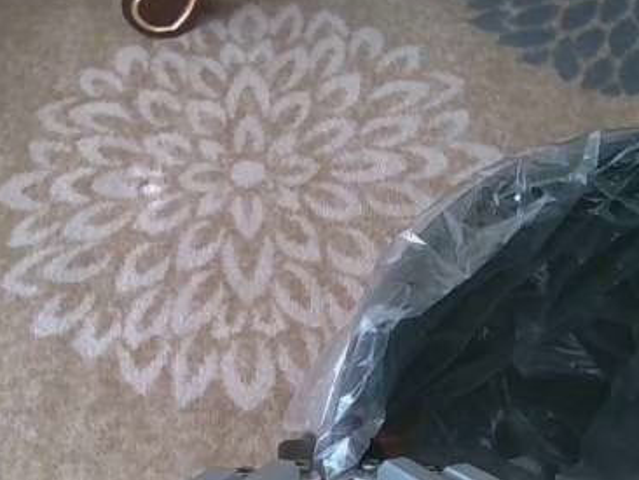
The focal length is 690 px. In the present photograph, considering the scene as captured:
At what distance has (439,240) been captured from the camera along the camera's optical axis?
0.18 meters

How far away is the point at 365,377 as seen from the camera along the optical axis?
0.17 m

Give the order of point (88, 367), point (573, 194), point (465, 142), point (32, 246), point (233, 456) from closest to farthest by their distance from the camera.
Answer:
1. point (573, 194)
2. point (233, 456)
3. point (88, 367)
4. point (32, 246)
5. point (465, 142)

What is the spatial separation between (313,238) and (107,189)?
0.19m

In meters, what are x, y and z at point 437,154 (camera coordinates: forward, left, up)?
(0.638, -0.107, 0.076)

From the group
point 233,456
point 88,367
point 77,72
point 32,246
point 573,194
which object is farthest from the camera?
point 77,72

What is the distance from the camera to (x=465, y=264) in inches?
7.24

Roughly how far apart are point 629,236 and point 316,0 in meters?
0.60

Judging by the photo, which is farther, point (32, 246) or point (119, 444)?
point (32, 246)

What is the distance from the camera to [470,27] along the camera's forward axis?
2.386ft

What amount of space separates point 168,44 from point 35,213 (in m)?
0.23

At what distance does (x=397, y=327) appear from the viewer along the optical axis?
17.2 centimetres

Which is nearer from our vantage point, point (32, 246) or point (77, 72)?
point (32, 246)

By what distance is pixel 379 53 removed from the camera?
0.71 meters

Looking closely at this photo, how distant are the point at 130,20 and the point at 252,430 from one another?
0.45 metres

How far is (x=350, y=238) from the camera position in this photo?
58.9 cm

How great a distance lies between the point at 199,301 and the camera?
0.56 metres

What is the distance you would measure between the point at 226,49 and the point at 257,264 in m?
0.26

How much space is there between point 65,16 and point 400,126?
0.38m

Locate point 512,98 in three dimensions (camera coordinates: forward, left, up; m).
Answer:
(0.674, -0.183, 0.133)

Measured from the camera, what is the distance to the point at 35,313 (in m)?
0.55

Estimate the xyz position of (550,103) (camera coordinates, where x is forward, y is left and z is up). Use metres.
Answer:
(0.669, -0.218, 0.127)

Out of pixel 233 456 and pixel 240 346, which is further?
pixel 240 346
